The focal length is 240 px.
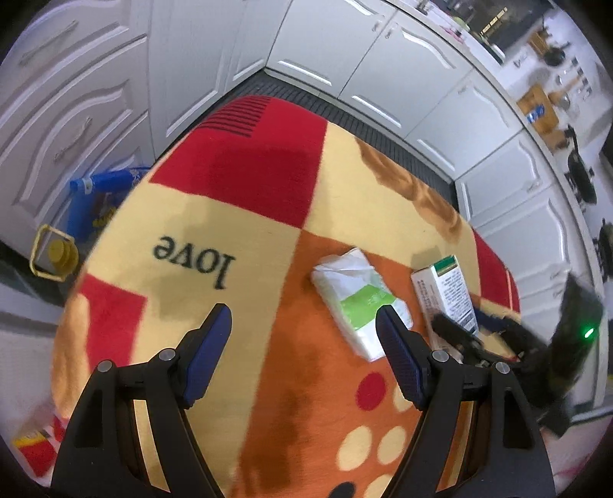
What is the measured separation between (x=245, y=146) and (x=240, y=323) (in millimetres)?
148

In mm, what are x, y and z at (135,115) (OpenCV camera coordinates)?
(-404, -326, 389)

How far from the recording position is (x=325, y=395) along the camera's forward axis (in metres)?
0.142

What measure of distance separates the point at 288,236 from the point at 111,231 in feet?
0.443

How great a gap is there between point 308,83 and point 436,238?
1.253 metres

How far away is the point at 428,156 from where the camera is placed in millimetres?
1241

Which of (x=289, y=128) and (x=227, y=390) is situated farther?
(x=289, y=128)

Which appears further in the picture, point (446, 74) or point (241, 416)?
point (446, 74)

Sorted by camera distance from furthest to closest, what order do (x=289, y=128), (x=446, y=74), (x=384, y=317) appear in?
(x=446, y=74)
(x=289, y=128)
(x=384, y=317)

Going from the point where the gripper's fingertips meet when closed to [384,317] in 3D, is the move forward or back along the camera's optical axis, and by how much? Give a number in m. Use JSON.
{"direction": "back", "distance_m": 0.027}

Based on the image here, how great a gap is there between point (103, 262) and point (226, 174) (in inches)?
4.59

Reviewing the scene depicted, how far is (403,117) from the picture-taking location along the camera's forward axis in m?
1.091

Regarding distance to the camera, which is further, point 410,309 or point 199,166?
point 410,309

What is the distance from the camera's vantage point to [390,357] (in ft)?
0.305

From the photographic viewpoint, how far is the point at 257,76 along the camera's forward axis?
103.4cm

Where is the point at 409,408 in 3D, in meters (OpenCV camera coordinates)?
(0.094, 0.139, 0.158)

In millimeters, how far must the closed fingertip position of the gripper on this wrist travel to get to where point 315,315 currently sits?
34

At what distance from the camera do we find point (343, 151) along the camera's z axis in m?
0.233

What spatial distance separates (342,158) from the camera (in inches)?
9.02

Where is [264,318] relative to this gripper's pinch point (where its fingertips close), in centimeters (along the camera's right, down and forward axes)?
(-2.5, 1.0, 1.8)

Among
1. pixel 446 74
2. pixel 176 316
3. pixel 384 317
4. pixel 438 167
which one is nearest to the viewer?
pixel 384 317

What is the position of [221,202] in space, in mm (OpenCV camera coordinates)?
(-61, -35, 165)

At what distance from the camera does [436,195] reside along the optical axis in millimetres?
276

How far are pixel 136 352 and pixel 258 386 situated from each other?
0.267 ft

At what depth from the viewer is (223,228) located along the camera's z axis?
0.159 meters

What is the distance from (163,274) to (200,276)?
0.025 m

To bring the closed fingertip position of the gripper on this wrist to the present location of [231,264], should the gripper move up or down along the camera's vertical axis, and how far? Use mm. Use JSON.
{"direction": "up", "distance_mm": 25}
